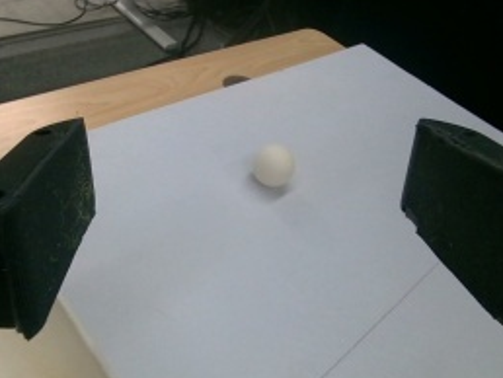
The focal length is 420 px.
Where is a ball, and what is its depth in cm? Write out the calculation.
Position in the image: (273, 164)
Edges: (272, 145), (272, 188)
Size in the image = 188 − 145 = 43 px
True size ≈ 4.0 cm
Depth = focal length × true size / size in the image = 420 × 4.0 / 43 = 39.1 cm
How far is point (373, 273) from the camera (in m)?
0.361
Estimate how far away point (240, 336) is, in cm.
29.8
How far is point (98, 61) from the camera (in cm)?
175.5
